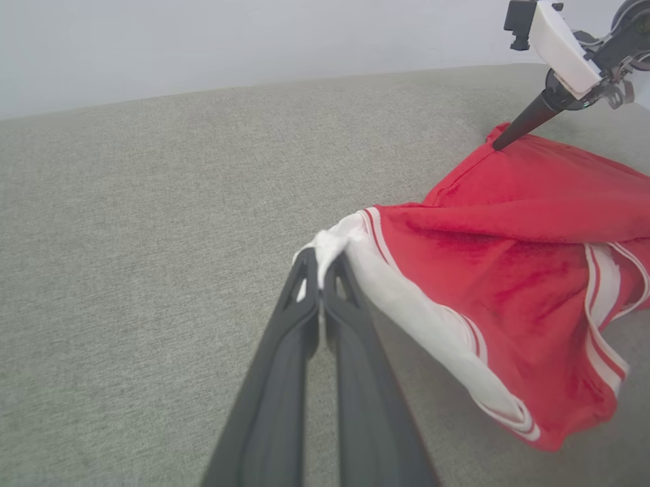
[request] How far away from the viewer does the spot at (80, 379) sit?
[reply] It's 18.5 centimeters away.
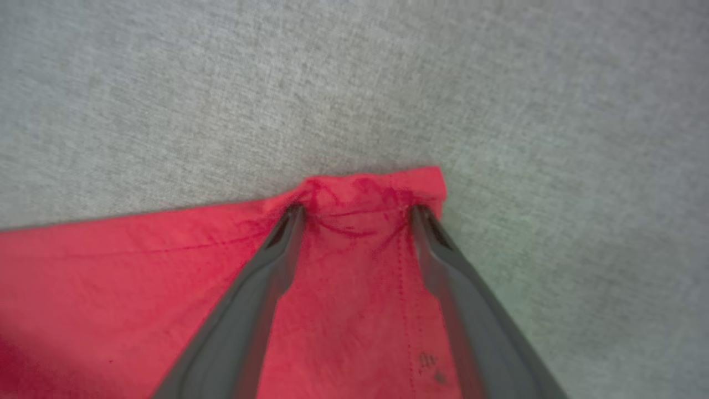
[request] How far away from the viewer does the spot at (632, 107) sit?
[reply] It's 8.6 centimeters away.
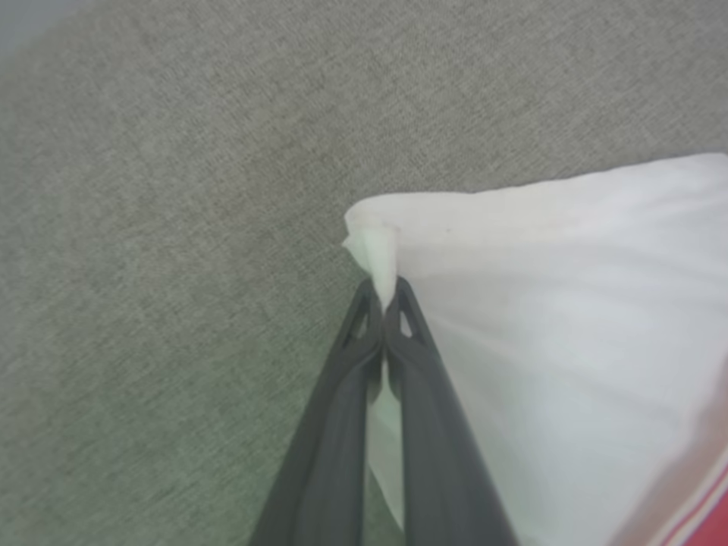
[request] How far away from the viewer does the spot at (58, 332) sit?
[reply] It's 11.5 centimeters away.
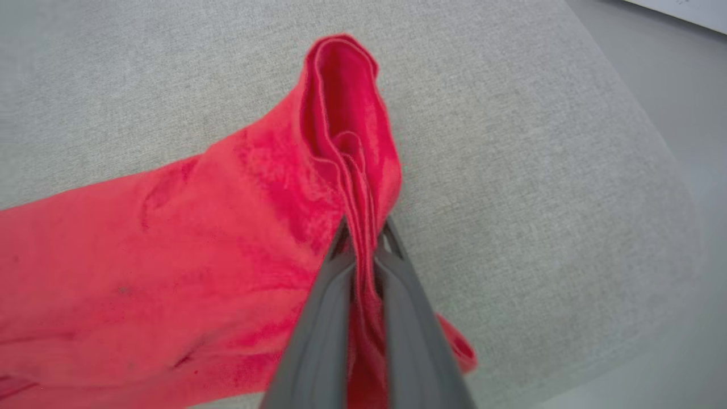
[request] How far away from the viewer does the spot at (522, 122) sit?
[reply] It's 16.6 centimeters away.
